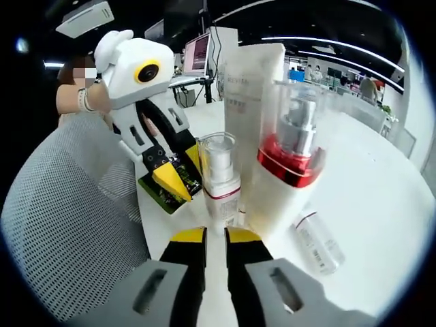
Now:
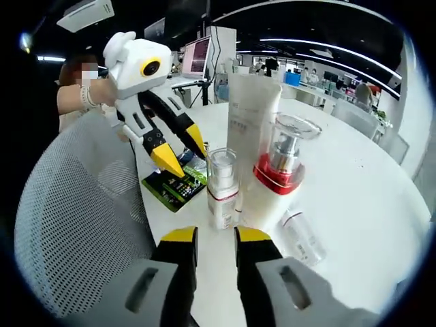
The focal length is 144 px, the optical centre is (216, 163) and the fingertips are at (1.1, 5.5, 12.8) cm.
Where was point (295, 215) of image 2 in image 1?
[309, 216]
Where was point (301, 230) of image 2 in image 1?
[316, 233]
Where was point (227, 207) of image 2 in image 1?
[228, 207]
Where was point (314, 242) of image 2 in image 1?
[332, 247]
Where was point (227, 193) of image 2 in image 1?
[226, 188]
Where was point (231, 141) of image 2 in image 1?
[228, 124]
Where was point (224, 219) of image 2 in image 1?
[225, 221]
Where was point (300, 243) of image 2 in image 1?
[315, 248]
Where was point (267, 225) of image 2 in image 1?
[278, 229]
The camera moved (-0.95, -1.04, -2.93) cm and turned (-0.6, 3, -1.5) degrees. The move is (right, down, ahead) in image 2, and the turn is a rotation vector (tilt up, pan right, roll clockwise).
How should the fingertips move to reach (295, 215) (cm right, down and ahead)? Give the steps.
In image 1: (309, 216)
Lens distortion: too large to triangulate
Estimated depth: about 17.6 cm
Right of the camera: about 11.4 cm
Down from the camera: about 7.6 cm
Offset = (right, down, depth) - fingertips = (11.4, 7.6, 17.6) - (1.1, 5.5, 12.8) = (10.3, 2.1, 4.8) cm
Between the fingers? no
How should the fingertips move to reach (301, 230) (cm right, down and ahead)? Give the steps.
In image 1: (316, 233)
Lens distortion: too large to triangulate
Estimated depth: about 15.6 cm
Right of the camera: about 11.6 cm
Down from the camera: about 9.2 cm
Offset = (right, down, depth) - fingertips = (11.6, 9.2, 15.6) - (1.1, 5.5, 12.8) = (10.5, 3.7, 2.8) cm
Between the fingers? no
